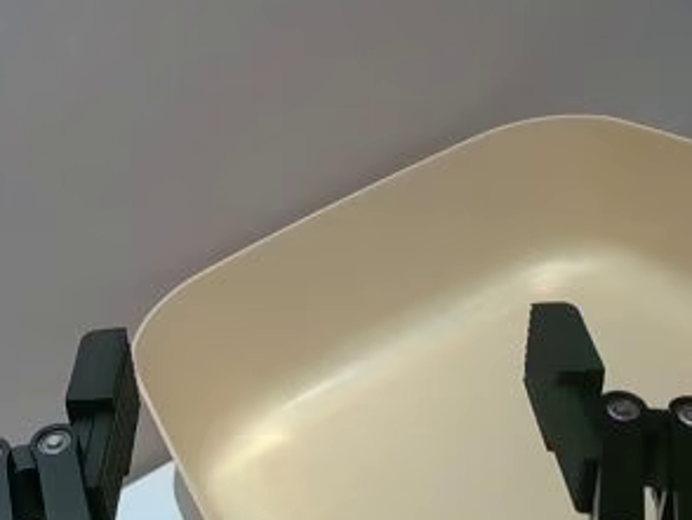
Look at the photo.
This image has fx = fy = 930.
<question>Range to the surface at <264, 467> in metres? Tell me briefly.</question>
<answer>Estimated at 0.423 m.</answer>
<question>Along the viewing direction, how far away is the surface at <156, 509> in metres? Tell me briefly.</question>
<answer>Approximately 0.442 m.</answer>
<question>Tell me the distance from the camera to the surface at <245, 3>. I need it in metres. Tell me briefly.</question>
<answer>About 0.394 m.</answer>
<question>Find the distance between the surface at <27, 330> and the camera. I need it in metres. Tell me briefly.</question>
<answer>Approximately 0.394 m.</answer>
